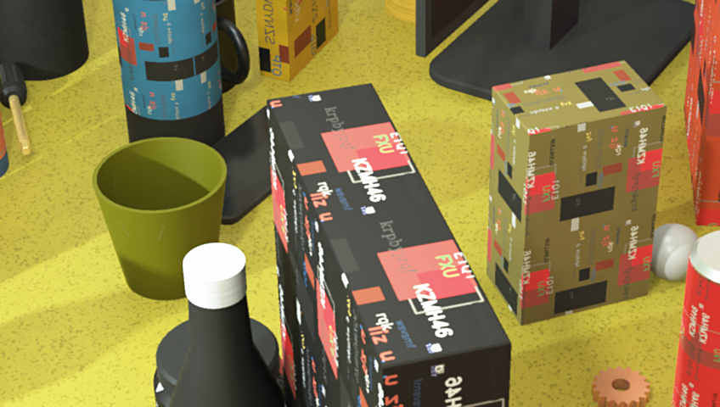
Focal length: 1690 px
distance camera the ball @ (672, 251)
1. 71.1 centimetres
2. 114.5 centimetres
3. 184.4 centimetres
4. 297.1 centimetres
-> 2
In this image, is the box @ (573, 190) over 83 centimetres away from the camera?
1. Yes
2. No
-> 1
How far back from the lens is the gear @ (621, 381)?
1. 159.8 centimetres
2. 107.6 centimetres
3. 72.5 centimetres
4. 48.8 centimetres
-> 2
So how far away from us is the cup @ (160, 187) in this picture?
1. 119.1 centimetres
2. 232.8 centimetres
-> 1
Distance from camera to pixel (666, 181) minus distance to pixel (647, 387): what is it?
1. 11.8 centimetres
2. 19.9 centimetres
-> 2
